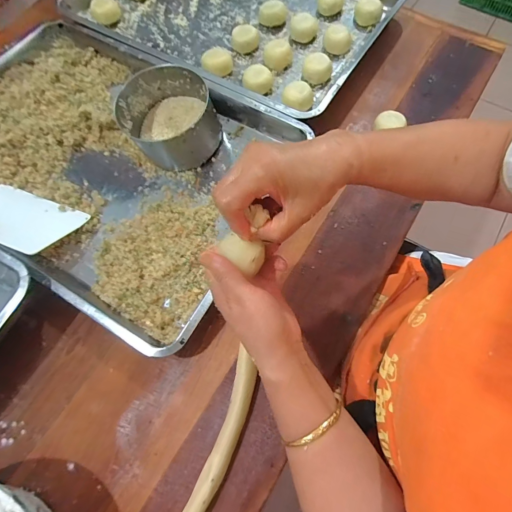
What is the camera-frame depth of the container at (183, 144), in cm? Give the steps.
Opposite edges: (115, 118), (218, 118)
Physical span across the line of sight: about 16.5 cm
Span in pixels = 218 - 115 = 103 px
Focal length: about 310 px
Depth = focal length * physical span / span in pixels = 310 * 16.5 / 103 = 49.7 cm
